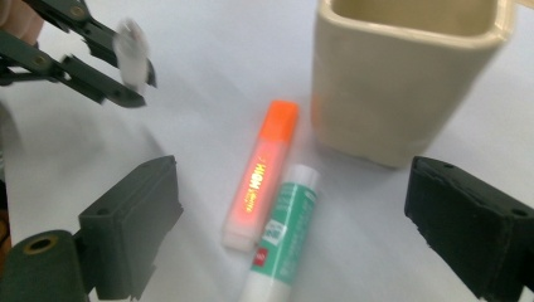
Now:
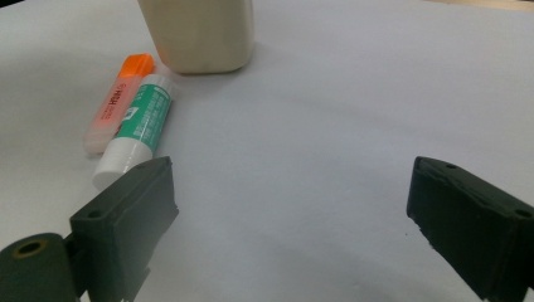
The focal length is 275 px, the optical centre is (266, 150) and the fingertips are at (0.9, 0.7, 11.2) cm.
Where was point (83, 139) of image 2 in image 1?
[222, 232]
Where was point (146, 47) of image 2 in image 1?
[299, 83]
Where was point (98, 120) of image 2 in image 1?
[237, 211]
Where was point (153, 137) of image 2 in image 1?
[295, 269]
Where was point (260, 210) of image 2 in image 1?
out of view
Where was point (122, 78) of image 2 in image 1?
[265, 143]
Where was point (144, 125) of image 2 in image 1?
[290, 257]
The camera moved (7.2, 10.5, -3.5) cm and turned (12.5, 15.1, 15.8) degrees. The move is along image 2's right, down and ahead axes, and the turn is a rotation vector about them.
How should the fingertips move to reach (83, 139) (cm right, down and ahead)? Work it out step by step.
In image 1: (222, 232)
Lens distortion: small
With the camera's turn undone = (222, 232) rotated by (-12.5, -15.1, -15.8) degrees = (173, 334)
Shift in y = 334 - 139 = 195 px
Pixels from centre = 334 - 150 = 184 px
Depth = (focal length * move down - pixels from centre * move ahead) / shift = (275 * 10.5 - 184 * (-3.5)) / 195 = (2887.5 - (-644)) / 195 = 3531.5 / 195 = 18.1 cm
Right of the camera: about -12.2 cm
Down from the camera: about -0.8 cm
From the fingertips = (right, down, depth) - fingertips = (-12.2, -0.8, 18.1) - (0.9, 0.7, 11.2) = (-13.1, -1.5, 6.9) cm
Between the fingers? no
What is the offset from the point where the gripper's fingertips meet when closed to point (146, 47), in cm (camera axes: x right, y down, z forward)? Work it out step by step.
In image 1: (299, 83)
Lens distortion: small
With the camera's turn undone = (299, 83) rotated by (-12.5, -15.1, -15.8) degrees = (216, 147)
Shift in y = 147 - 47 = 100 px
Pixels from centre = 147 - 150 = -3 px
Depth = (focal length * move down - pixels from centre * move ahead) / shift = (275 * 10.5 - (-3) * (-3.5)) / 100 = (2887.5 - 10.5) / 100 = 2877 / 100 = 28.8 cm
Right of the camera: about -12.7 cm
Down from the camera: about -10.9 cm
From the fingertips = (right, down, depth) - fingertips = (-12.7, -10.9, 28.8) - (0.9, 0.7, 11.2) = (-13.6, -11.6, 17.6) cm
Between the fingers? no
